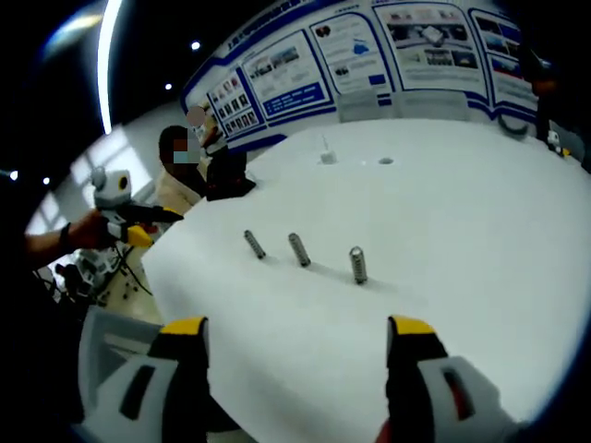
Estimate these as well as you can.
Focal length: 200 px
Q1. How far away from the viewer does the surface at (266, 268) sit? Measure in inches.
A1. 12 inches

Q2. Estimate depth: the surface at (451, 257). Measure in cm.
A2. 20 centimeters

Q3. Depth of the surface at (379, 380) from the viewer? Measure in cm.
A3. 13 centimeters

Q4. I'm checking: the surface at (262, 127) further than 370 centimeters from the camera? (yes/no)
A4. No

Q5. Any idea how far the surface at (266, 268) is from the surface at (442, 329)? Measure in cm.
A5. 27 centimeters

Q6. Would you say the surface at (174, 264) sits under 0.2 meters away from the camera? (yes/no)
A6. No

